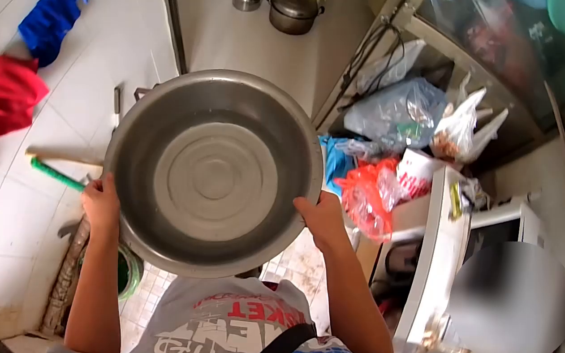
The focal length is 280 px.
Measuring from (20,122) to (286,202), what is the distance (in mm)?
692

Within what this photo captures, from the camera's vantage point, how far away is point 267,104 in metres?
0.55

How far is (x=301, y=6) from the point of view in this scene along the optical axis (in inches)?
65.41

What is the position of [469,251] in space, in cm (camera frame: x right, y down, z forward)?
(67.0, 24.7, 77.9)

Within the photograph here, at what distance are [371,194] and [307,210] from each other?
2.926 feet

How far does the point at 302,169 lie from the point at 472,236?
743 mm

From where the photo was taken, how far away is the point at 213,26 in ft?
5.72

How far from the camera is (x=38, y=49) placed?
0.41 m

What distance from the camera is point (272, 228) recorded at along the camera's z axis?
21.51 inches

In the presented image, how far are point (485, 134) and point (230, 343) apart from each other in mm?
1182

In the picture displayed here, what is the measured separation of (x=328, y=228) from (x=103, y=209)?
0.37 m

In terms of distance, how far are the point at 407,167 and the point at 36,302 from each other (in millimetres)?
1675

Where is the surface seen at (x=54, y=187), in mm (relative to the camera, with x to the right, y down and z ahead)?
(-772, 30, 705)

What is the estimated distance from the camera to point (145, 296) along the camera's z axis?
1.17 metres

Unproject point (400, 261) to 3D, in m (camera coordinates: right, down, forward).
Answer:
(0.501, 0.341, 1.035)

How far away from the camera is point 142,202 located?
0.52m

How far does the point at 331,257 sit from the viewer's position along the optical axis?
43.2 centimetres

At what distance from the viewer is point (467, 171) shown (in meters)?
1.16
